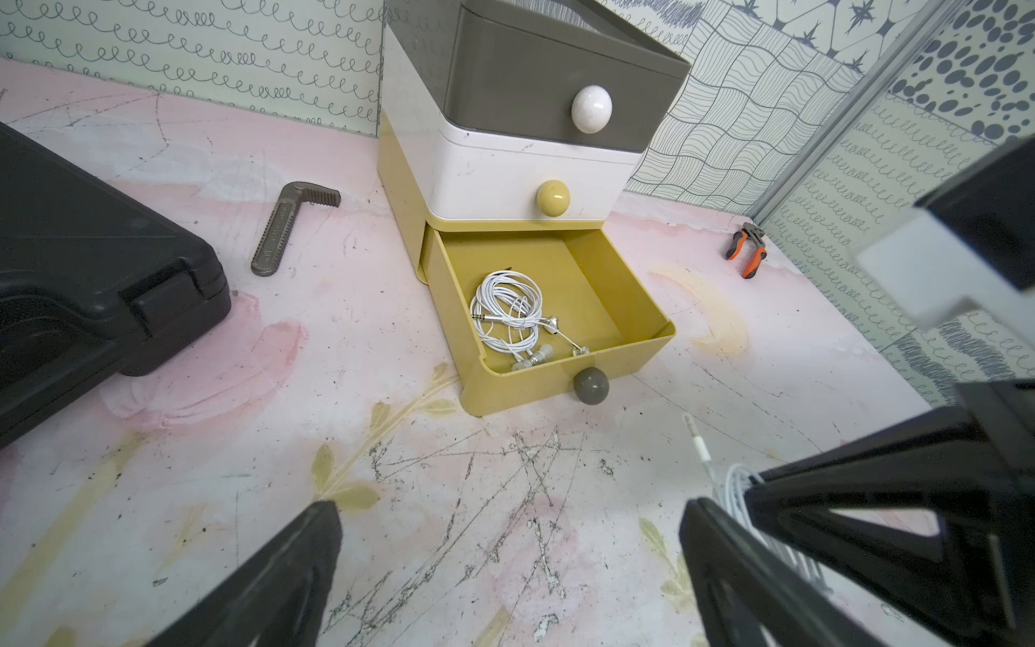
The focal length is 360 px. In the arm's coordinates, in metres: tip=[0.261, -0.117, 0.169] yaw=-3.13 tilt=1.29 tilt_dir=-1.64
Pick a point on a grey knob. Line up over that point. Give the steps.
Grey knob: pixel (591, 380)
Where the gripper would land: (429, 624)
Gap right in the picture ≈ 0.100 m
Gap up in the picture ≈ 0.142 m
Picture right, in the arm's axes = (cos(yaw), sin(yaw)) = (cos(-3.13), sin(-3.13)) = (-1.000, -0.012)
Picture up, in the arm's axes = (-sin(yaw), cos(yaw)) = (0.012, -1.000)
Move = gap right × picture right + gap up × picture up = 0.100 × (-1.000, -0.012) + 0.142 × (0.012, -1.000) = (-0.098, -0.143) m
Goal = tip + move = (0.261, -0.117) + (-0.098, -0.143) = (0.163, -0.260) m
Distance to move = √((-0.098)² + (-0.143)²) = 0.173 m
Lined up before the move (within 0.02 m)? 0.173 ≥ 0.02, so no
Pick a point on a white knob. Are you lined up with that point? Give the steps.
White knob: pixel (591, 106)
Where the gripper would land: (429, 624)
Gap right in the picture ≈ 0.046 m
Gap up in the picture ≈ 0.242 m
Picture right, in the arm's axes = (cos(yaw), sin(yaw)) = (cos(-3.13), sin(-3.13)) = (-1.000, -0.012)
Picture up, in the arm's axes = (-sin(yaw), cos(yaw)) = (0.012, -1.000)
Move = gap right × picture right + gap up × picture up = 0.046 × (-1.000, -0.012) + 0.242 × (0.012, -1.000) = (-0.043, -0.243) m
Goal = tip + move = (0.261, -0.117) + (-0.043, -0.243) = (0.218, -0.360) m
Distance to move = √((-0.043)² + (-0.243)²) = 0.247 m
Lined up (within 0.02 m)? 0.247 ≥ 0.02, so no
